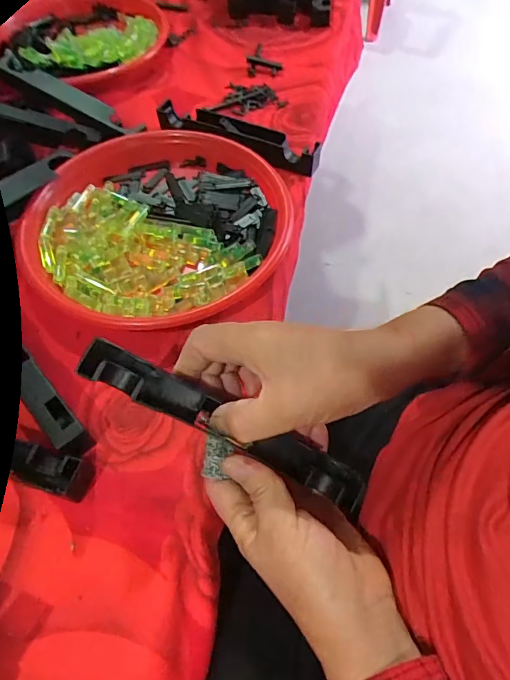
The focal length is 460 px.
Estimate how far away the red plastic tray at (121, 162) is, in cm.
44.5
